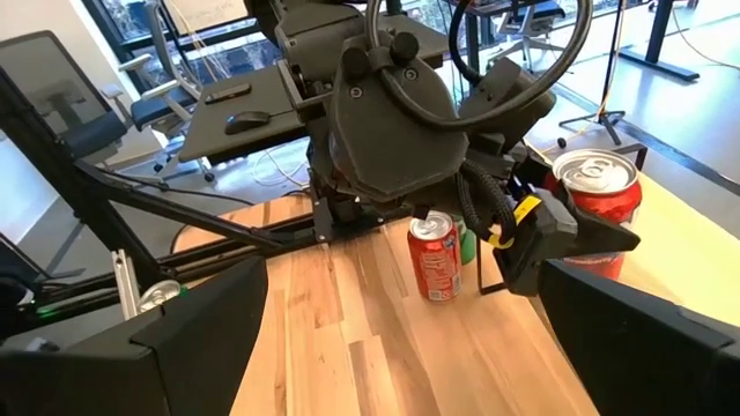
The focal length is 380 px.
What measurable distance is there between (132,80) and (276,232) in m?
2.908

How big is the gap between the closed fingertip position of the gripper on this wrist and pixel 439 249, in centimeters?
36.0

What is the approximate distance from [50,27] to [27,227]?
1.390 m

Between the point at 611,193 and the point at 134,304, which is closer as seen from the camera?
the point at 611,193

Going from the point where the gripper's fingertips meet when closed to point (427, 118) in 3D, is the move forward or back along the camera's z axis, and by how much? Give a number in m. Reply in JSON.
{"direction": "forward", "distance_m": 0.062}

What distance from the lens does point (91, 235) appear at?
249.3cm

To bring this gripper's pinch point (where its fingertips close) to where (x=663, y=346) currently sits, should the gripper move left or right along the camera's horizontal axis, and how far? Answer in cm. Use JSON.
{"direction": "right", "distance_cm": 4.1}

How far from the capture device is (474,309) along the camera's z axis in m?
0.509

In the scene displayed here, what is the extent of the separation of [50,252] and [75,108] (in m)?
0.970

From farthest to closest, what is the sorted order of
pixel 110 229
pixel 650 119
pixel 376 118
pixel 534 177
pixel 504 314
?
pixel 650 119, pixel 110 229, pixel 504 314, pixel 534 177, pixel 376 118

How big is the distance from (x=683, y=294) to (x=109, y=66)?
3.512m

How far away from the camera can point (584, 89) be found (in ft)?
8.615

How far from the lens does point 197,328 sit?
0.069 metres

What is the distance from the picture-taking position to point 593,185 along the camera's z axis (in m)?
0.257

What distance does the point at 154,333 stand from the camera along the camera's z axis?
0.203ft

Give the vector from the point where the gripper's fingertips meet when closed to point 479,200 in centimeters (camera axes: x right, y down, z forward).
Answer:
(5.7, -2.3, 13.9)

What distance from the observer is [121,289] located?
0.589 metres

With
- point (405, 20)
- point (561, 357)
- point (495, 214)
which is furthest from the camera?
point (405, 20)

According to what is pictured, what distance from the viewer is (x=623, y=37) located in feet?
10.113

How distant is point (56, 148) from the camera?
49.4cm

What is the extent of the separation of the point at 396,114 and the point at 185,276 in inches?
24.79

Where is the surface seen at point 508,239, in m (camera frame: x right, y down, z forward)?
(0.078, 0.019, 0.225)

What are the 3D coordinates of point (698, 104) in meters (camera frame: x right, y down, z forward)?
(1.946, -0.625, 2.247)

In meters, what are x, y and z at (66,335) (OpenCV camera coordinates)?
(-1.417, 0.583, 1.689)

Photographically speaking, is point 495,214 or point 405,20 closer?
point 495,214

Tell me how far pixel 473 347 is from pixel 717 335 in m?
0.436

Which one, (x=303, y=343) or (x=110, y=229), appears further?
(x=110, y=229)
